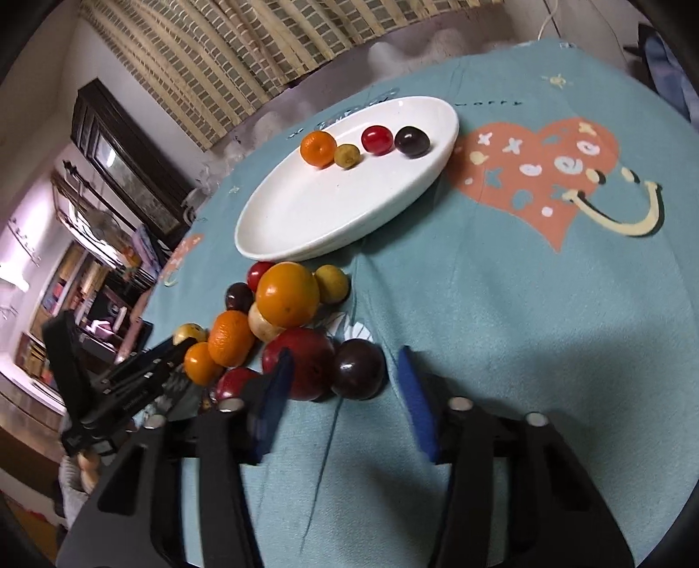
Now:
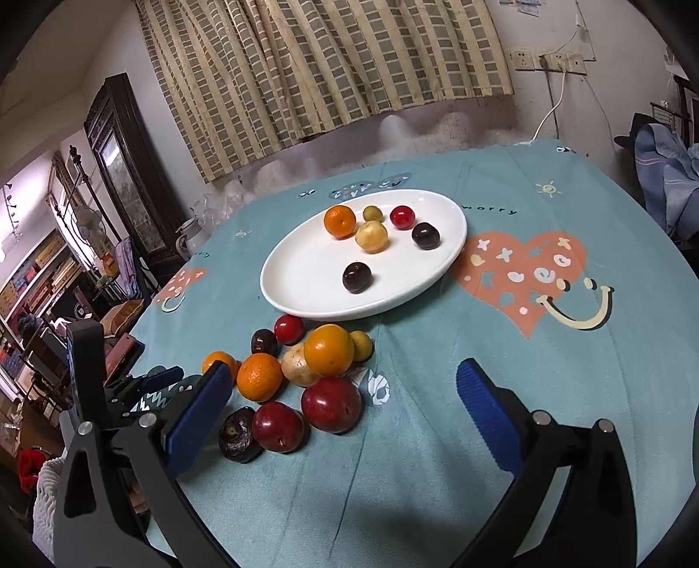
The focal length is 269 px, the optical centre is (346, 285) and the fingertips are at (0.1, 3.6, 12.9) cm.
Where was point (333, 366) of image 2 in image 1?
[291, 314]
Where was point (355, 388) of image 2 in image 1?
[328, 340]
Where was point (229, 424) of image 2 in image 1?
[205, 398]
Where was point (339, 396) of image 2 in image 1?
[302, 352]
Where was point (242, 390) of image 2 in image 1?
[212, 357]
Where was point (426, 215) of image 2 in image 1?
[412, 119]
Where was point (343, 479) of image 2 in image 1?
[314, 460]
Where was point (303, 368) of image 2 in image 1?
[265, 322]
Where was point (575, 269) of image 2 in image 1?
[607, 158]
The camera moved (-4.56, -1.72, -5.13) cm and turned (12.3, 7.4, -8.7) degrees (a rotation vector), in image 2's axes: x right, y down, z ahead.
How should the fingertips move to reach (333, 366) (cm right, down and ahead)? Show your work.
Same point in image 1: (291, 314)
Lens distortion: small
Without the rotation = (291, 314) rotated by (-12.3, -7.4, 8.7) degrees = (241, 365)
Parallax in x = 241 - 333 = -92 px
Pixels from centre = 241 - 346 = -105 px
Depth = (focal length * move right - pixels from centre * move ahead) / parallax = (269 * (-4.56) - (-105) * (-5.13)) / (-92) = (-1226.64 - 538.65) / (-92) = -1765.29 / (-92) = 19.2 cm
Right of the camera ~ -0.9 cm
Down from the camera ~ 6.0 cm
Offset = (right, down, depth) - fingertips = (-0.9, 6.0, 19.2) - (0.1, 3.6, 12.9) = (-1.0, 2.4, 6.3) cm
Between the fingers? no
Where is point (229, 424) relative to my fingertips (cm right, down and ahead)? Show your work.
Same point in image 1: (205, 398)
Lens distortion: too large to triangulate
Estimated depth ~ 18.8 cm
Right of the camera ~ -9.8 cm
Down from the camera ~ 11.6 cm
Offset = (right, down, depth) - fingertips = (-9.8, 11.6, 18.8) - (0.1, 3.6, 12.9) = (-9.9, 8.0, 5.9) cm
Between the fingers? no
